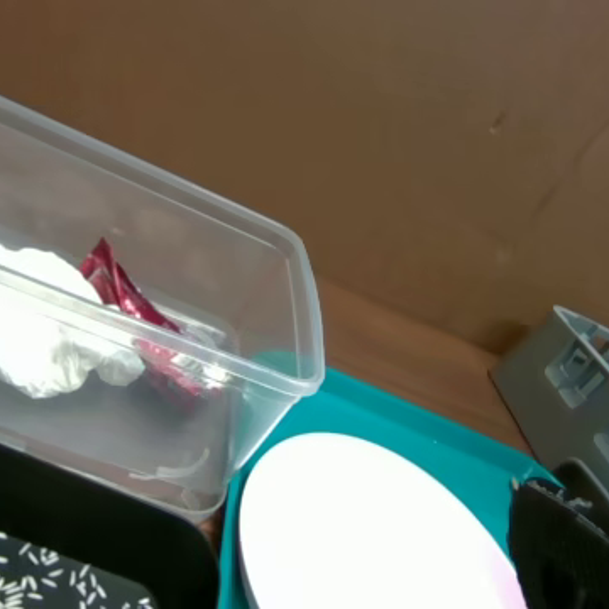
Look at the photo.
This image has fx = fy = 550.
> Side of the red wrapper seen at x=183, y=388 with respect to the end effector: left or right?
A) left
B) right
A
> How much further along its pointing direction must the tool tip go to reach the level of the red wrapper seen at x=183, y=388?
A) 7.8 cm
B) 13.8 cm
B
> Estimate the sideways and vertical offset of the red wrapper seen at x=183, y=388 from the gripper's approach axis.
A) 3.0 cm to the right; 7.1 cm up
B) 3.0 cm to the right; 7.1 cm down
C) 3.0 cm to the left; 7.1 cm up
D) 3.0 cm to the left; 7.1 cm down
D
